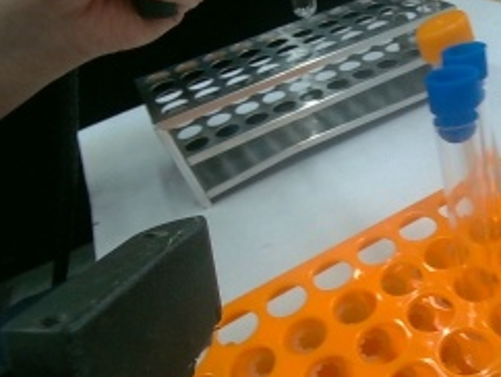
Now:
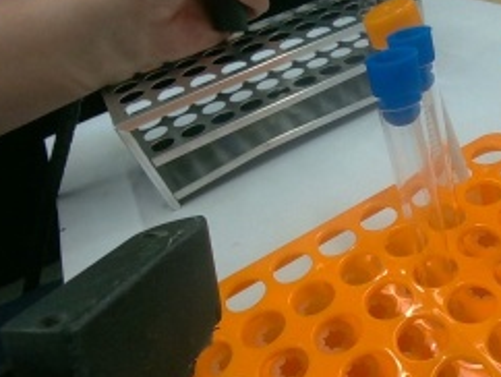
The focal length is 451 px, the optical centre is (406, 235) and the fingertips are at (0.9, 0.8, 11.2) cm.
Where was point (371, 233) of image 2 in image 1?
[410, 242]
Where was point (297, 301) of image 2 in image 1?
[338, 308]
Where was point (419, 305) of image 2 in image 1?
[461, 318]
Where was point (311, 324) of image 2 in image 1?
[353, 332]
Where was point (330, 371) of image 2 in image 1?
out of view
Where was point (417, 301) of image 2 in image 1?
[459, 314]
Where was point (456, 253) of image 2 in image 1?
[498, 267]
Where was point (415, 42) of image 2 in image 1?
[471, 60]
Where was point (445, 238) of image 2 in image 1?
[488, 252]
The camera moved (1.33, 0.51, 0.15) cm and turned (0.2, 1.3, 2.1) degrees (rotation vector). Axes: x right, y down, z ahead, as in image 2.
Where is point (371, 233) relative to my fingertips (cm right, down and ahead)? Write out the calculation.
In image 1: (410, 242)
Lens distortion: small
With the camera's turn undone = (410, 242) rotated by (-0.2, -1.3, -2.1) degrees = (400, 244)
Disparity in x = 400 - 371 = 29 px
Pixels from centre = 400 - 406 = -6 px
Depth = (focal length * move right - pixels from centre * move ahead) / disparity = (451 * 1.33 - (-6) * 0.15) / 29 = (599.83 - (-0.9)) / 29 = 600.73 / 29 = 20.7 cm
Right of the camera = (x - centre x) * depth / focal length = (371 - 406) * 20.7 / 451 = -1.6 cm
Down from the camera = (y - centre y) * depth / focal length = (233 - 235) * 20.7 / 451 = -0.1 cm
From the fingertips = (right, down, depth) - fingertips = (-1.6, -0.1, 20.7) - (0.9, 0.8, 11.2) = (-2.5, -0.9, 9.5) cm
Between the fingers? no
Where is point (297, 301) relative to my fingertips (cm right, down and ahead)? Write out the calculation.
In image 1: (338, 308)
Lens distortion: small
With the camera's turn undone = (338, 308) rotated by (-0.2, -1.3, -2.1) degrees = (330, 313)
Disparity in x = 330 - 297 = 33 px
Pixels from centre = 330 - 406 = -76 px
Depth = (focal length * move right - pixels from centre * move ahead) / disparity = (451 * 1.33 - (-76) * 0.15) / 33 = (599.83 - (-11.4)) / 33 = 611.23 / 33 = 18.5 cm
Right of the camera = (x - centre x) * depth / focal length = (297 - 406) * 18.5 / 451 = -4.5 cm
Down from the camera = (y - centre y) * depth / focal length = (301 - 235) * 18.5 / 451 = 2.7 cm
From the fingertips = (right, down, depth) - fingertips = (-4.5, 2.7, 18.5) - (0.9, 0.8, 11.2) = (-5.4, 1.9, 7.3) cm
Between the fingers? no
